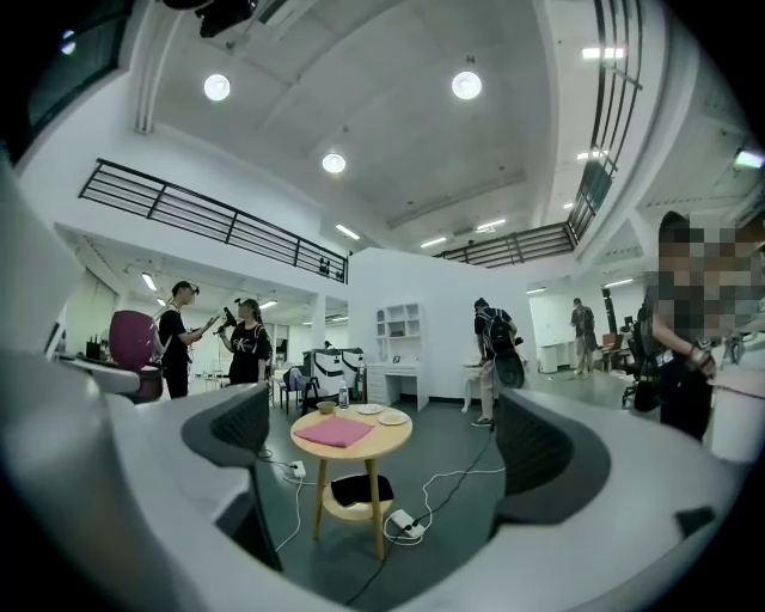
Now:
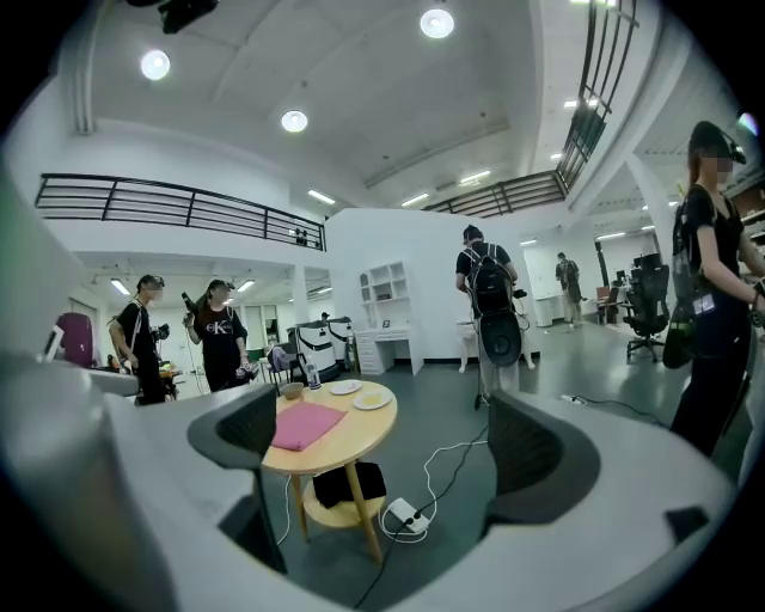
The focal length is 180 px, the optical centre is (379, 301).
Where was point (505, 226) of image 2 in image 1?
[515, 276]
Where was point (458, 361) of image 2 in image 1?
[461, 401]
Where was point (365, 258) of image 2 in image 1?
[383, 296]
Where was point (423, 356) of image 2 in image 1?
[429, 394]
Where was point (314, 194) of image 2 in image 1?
[341, 228]
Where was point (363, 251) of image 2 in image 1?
[383, 289]
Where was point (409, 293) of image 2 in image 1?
[421, 333]
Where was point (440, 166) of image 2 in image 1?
[459, 213]
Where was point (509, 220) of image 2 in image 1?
[519, 270]
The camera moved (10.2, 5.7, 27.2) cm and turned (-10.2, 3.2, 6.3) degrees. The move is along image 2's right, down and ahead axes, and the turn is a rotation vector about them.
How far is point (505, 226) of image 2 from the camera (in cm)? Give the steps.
In image 1: (515, 276)
Lens distortion: too large to triangulate
Estimated depth ≈ 228.4 cm
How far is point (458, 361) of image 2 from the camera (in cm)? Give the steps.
In image 1: (461, 401)
Lens distortion: too large to triangulate
Estimated depth ≈ 265.5 cm
